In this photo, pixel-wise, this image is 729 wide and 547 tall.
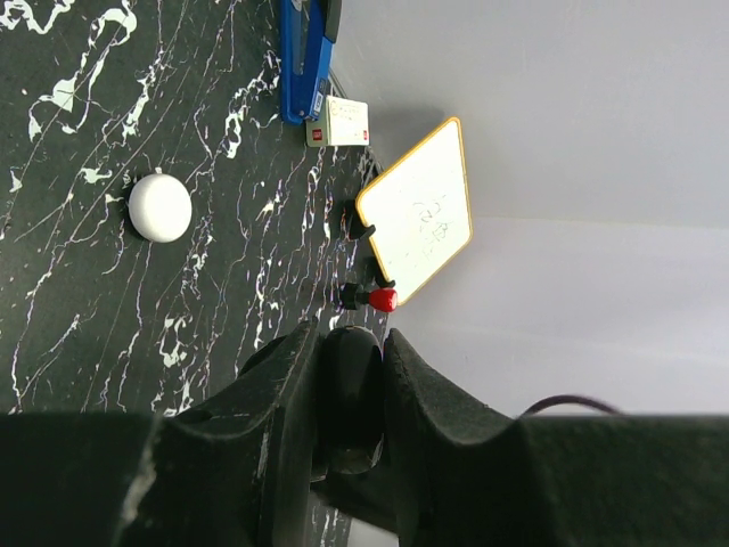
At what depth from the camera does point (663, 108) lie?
569mm

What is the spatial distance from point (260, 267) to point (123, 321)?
16.9cm

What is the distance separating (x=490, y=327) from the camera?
2.763ft

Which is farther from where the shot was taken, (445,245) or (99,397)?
(445,245)

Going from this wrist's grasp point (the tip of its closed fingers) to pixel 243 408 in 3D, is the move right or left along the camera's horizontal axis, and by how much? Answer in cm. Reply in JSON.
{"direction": "left", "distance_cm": 1.8}

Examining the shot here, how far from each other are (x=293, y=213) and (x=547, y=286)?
54.6 centimetres

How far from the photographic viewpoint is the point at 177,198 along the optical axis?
0.326m

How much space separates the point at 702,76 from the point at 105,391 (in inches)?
27.17

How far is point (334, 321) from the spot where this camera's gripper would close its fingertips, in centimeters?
49.6

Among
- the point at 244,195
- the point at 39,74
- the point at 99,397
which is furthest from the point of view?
the point at 244,195

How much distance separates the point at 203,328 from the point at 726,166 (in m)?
0.749

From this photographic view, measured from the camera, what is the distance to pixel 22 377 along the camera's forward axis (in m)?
0.253

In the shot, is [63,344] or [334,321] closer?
[63,344]

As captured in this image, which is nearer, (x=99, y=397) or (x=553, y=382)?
(x=99, y=397)

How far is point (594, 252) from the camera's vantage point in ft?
2.736

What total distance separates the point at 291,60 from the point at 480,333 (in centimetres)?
58.6

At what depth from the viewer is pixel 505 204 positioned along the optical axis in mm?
870

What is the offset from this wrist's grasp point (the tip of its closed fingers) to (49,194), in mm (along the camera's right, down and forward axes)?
(-179, -67, 111)

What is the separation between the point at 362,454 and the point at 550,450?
10.2 cm

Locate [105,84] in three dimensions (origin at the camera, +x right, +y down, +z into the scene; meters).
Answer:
(-0.164, -0.125, 0.288)

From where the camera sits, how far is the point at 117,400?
31.4 cm

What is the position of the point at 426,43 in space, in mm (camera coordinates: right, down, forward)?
(88, -290, 553)

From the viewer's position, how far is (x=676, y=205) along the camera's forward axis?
0.753 meters

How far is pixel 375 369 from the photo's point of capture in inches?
5.35

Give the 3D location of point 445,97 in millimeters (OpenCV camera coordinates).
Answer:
(129, -256, 636)

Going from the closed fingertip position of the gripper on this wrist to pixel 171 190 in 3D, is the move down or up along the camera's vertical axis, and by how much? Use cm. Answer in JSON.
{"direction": "up", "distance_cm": 8.1}

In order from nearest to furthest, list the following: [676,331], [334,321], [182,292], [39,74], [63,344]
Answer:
1. [39,74]
2. [63,344]
3. [182,292]
4. [334,321]
5. [676,331]
